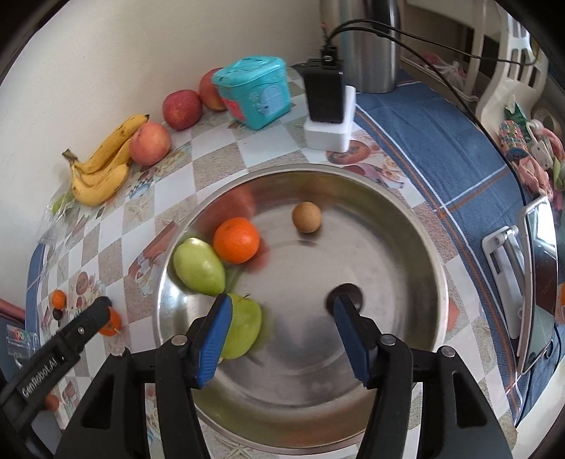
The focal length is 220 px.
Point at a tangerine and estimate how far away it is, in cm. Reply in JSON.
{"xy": [236, 238], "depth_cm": 17.1}
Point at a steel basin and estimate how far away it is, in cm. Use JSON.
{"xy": [293, 395], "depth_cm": 14.1}
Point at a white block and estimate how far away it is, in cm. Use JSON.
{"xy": [322, 136], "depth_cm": 21.0}
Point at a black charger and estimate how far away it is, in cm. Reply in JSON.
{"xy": [322, 75], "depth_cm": 14.9}
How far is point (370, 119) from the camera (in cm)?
23.6
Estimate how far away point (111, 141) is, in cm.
27.1
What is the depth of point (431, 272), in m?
0.128
